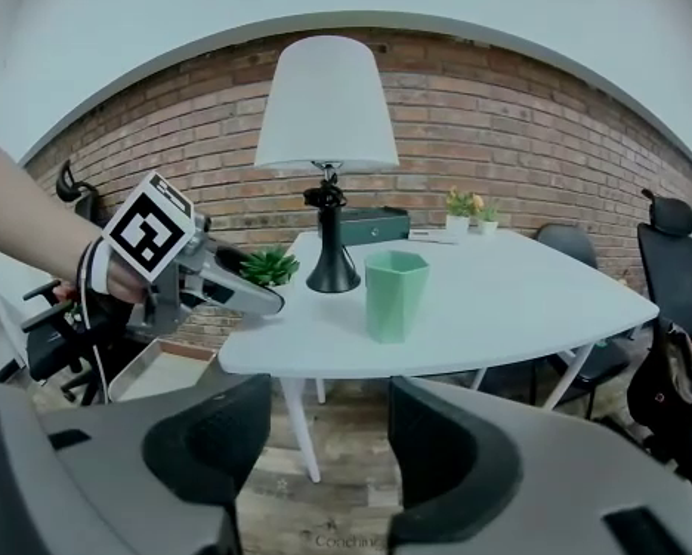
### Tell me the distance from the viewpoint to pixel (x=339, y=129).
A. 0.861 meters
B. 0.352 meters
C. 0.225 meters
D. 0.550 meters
C.

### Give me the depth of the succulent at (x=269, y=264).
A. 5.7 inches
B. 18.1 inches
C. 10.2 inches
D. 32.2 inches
C.

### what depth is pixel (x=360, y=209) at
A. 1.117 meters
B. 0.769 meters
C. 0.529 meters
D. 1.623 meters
B.

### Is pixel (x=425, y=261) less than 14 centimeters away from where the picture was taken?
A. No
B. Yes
A.

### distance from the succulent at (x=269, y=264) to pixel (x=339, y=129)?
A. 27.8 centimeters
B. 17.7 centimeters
B.

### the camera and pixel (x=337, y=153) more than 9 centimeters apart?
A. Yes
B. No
A.

